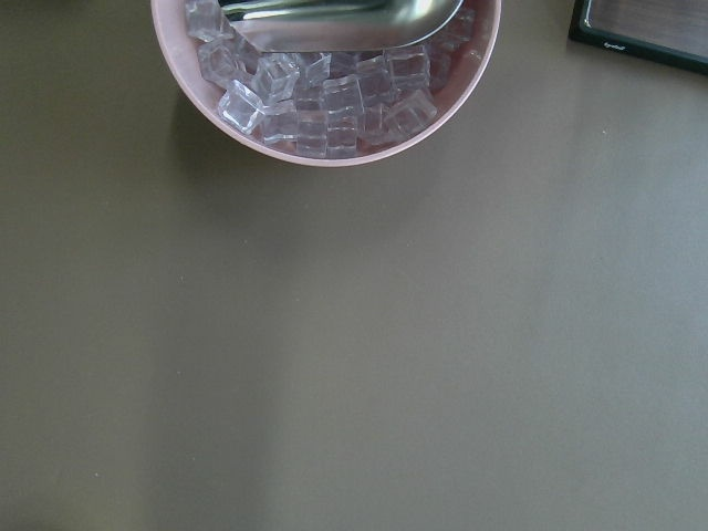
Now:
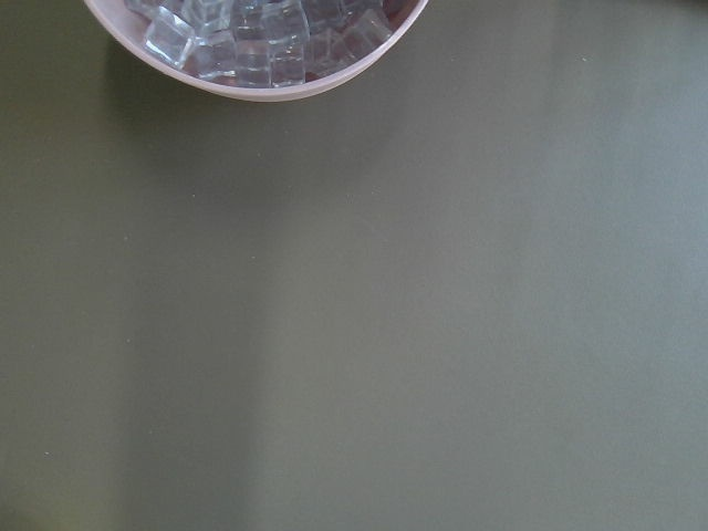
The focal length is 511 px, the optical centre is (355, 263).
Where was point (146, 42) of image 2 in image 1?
[220, 109]
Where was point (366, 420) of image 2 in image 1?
[395, 456]
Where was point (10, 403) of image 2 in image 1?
[66, 426]
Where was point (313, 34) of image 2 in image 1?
[367, 108]
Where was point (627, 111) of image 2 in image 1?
[642, 179]
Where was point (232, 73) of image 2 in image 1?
[291, 137]
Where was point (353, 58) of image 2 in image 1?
[400, 128]
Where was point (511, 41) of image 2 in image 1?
[538, 113]
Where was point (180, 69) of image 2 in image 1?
[248, 134]
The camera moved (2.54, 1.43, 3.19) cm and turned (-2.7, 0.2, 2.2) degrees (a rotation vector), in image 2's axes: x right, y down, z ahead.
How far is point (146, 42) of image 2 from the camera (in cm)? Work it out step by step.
In image 1: (220, 109)
Lens distortion: small
Corrected for the turn = (220, 109) rotated by (2.7, -0.2, -2.2) degrees = (210, 88)
Disparity in x = 210 − 146 = 64 px
Pixels from centre = 210 − 355 = -145 px
Depth = (focal length × move right − pixels from centre × move ahead) ÷ disparity = (511 × 2.54 − (-145) × 3.19) ÷ 64 = (1297.94 − (-462.55)) ÷ 64 = 1760.49 ÷ 64 = 27.5 cm
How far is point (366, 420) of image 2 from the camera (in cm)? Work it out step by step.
In image 1: (395, 456)
Lens distortion: small
Corrected for the turn = (395, 456) rotated by (2.7, -0.2, -2.2) degrees = (399, 427)
Disparity in x = 399 − 366 = 33 px
Pixels from centre = 399 − 355 = 44 px
Depth = (focal length × move right − pixels from centre × move ahead) ÷ disparity = (511 × 2.54 − 44 × 3.19) ÷ 33 = (1297.94 − 140.36) ÷ 33 = 1157.58 ÷ 33 = 35.1 cm
